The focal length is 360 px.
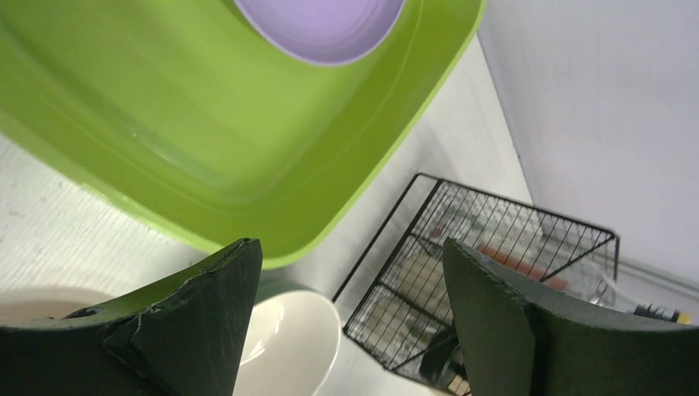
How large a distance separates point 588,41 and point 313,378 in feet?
1.66

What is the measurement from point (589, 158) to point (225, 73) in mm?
614

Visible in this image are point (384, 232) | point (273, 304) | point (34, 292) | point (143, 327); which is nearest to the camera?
point (143, 327)

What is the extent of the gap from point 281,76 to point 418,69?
12.9cm

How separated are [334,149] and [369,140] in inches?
1.38

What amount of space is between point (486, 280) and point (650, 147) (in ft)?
1.96

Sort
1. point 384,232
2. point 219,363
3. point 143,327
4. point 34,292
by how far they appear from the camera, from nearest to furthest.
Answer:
point 143,327, point 219,363, point 34,292, point 384,232

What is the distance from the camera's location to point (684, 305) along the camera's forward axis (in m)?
0.76

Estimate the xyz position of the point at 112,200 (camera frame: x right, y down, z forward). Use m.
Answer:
(-0.134, -0.001, 0.197)

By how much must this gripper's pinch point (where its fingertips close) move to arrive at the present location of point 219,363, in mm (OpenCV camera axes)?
(-38, 29, -45)

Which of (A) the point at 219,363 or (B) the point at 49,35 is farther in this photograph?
(B) the point at 49,35

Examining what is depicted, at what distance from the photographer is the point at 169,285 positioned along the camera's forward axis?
3.62 inches

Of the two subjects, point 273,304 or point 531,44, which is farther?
point 531,44

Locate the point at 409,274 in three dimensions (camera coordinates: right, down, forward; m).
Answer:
(0.069, 0.090, 0.448)

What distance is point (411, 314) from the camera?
16.42 inches

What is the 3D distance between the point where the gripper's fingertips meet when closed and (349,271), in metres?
0.31

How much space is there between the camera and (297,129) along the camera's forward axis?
0.34 m

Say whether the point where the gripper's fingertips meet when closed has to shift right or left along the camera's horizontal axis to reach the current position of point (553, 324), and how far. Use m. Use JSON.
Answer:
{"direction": "right", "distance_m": 0.039}

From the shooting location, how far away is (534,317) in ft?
0.24

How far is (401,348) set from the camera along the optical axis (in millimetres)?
389

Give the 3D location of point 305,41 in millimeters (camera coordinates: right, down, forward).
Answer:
(-42, -138, 307)

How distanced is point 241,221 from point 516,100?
0.49 metres

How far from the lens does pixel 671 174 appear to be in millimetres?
553

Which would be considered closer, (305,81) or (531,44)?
(305,81)

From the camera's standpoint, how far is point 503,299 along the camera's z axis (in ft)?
0.29

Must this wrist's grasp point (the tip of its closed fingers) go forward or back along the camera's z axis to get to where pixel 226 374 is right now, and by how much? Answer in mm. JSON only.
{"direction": "back", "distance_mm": 39}

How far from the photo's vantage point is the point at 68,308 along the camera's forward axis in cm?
25.7
